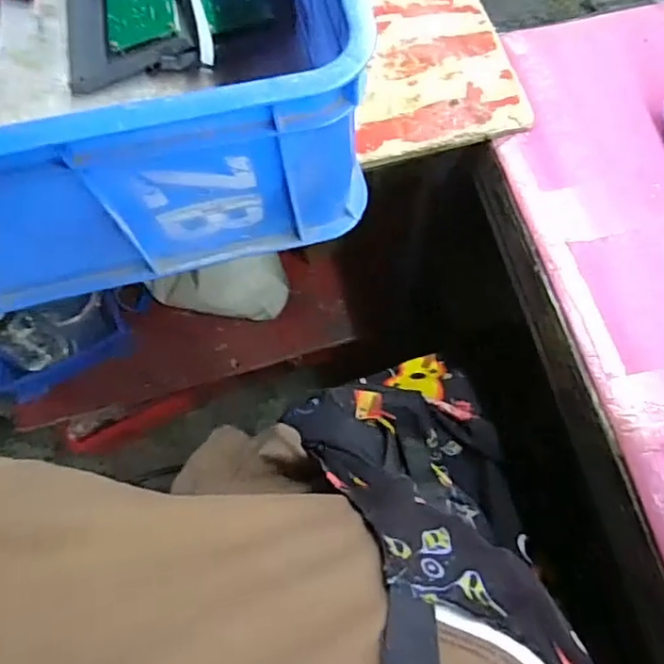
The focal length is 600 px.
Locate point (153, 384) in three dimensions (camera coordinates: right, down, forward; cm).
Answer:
(-30.2, 7.7, 108.5)

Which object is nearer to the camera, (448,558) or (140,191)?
(448,558)

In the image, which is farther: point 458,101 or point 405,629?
point 458,101

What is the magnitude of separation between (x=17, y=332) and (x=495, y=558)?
85.7 cm

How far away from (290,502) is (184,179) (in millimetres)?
227

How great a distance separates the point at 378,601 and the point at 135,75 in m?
0.49

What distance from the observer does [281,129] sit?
1.128 feet

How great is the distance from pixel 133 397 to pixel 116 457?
220mm

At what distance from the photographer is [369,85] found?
1.798 feet

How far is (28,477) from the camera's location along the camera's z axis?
23.9 cm

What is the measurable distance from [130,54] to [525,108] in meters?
0.37

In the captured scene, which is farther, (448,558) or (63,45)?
(63,45)

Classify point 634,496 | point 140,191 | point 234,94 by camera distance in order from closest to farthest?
point 234,94 < point 140,191 < point 634,496

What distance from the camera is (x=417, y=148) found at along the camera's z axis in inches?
20.78

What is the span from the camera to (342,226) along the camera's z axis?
19.33 inches

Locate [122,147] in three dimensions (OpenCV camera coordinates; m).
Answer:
(-0.120, -0.111, 0.348)

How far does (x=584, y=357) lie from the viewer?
481mm

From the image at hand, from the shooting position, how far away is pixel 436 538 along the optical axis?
11.54 inches

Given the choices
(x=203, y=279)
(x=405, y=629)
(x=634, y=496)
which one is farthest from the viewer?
(x=203, y=279)

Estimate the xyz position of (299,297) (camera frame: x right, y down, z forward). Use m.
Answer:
(-0.050, -0.071, 1.032)

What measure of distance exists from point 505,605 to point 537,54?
0.51m

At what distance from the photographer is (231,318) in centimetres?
101.2

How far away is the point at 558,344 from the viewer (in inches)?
20.06
